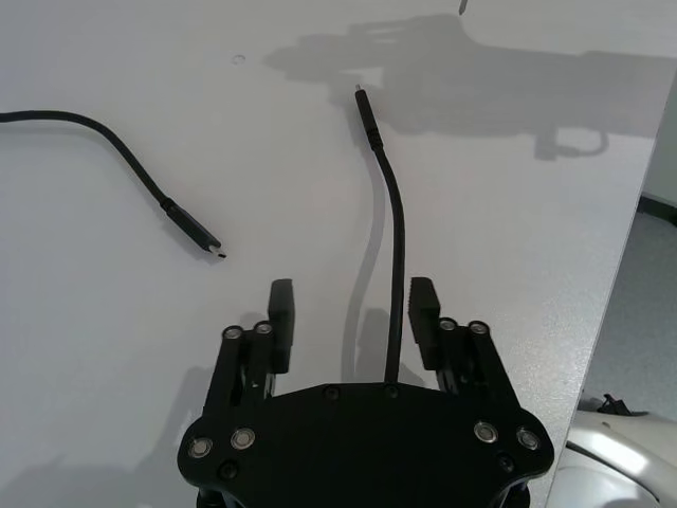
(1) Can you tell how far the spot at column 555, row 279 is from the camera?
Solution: 19cm
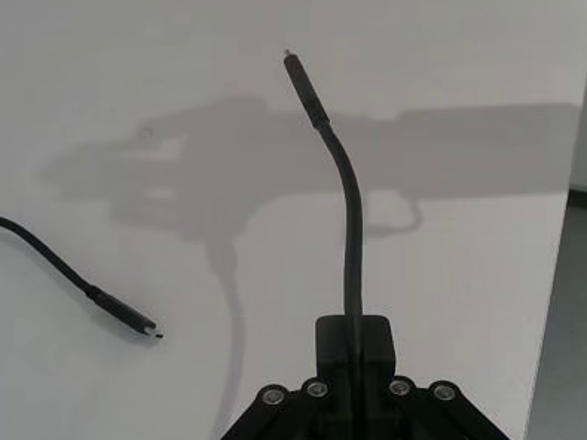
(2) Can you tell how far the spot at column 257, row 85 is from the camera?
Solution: 38cm
